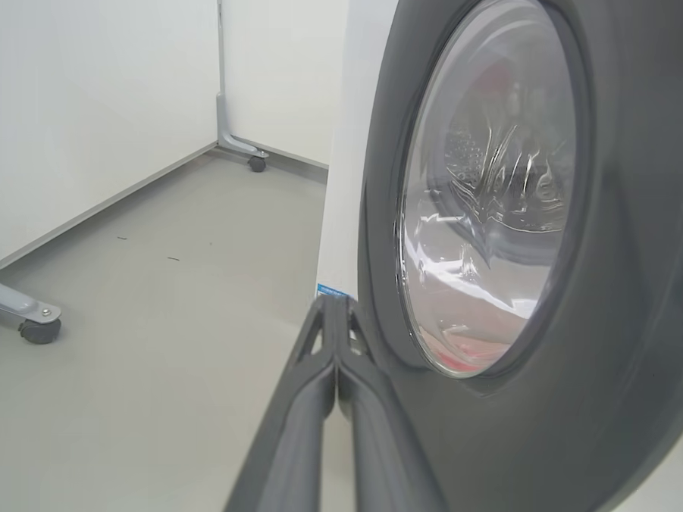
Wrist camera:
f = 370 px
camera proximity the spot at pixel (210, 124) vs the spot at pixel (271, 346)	The spot at pixel (271, 346)
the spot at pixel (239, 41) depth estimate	43.6 in
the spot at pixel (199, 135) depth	47.6 in
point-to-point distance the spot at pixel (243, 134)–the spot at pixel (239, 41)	11.2 in
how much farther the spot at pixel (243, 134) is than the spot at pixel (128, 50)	16.8 in
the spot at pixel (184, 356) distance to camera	23.7 in
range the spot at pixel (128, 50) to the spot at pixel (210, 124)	15.4 in
